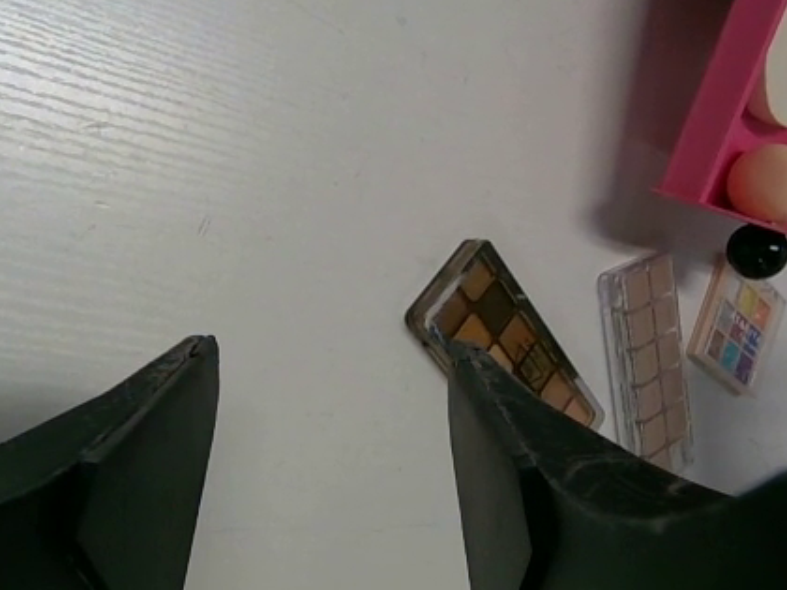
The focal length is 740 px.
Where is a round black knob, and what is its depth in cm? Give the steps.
Position in the image: (756, 250)
Edge pixels: (757, 227), (757, 278)
Apparent size = 278 − 227 = 51 px
Physical size ≈ 2.7 cm
Distance = focal length × physical size / apparent size = 740 × 2.7 / 51 = 39.2 cm
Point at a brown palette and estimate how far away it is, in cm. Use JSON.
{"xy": [473, 302], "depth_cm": 33.0}
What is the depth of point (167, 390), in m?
0.111
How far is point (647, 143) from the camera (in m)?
0.403
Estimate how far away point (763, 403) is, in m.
0.494
